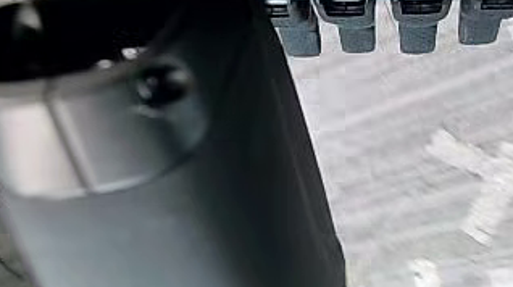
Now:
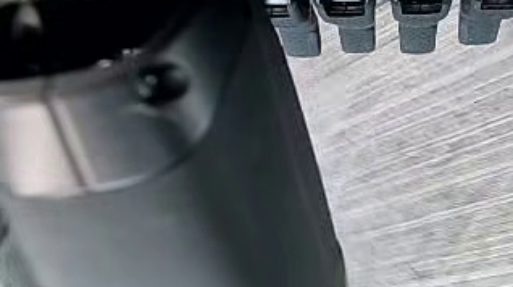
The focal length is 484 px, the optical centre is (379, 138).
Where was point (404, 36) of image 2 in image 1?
on the gripper
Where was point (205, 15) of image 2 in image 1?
on the gripper
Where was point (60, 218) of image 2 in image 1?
on the gripper
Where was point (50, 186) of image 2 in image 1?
on the gripper
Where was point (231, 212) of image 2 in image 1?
on the gripper
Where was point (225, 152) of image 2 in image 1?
on the gripper
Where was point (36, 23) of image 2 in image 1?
on the gripper
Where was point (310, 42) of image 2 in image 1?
on the gripper
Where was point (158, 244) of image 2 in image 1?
on the gripper
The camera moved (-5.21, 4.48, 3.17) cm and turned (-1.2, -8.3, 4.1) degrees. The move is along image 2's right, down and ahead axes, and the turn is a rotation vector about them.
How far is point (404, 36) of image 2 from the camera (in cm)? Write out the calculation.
Same point in image 1: it moves with the camera, so can't triangulate
Depth ≈ 14.5 cm
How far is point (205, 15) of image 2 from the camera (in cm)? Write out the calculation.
Same point in image 1: it moves with the camera, so can't triangulate
Depth ≈ 5.3 cm
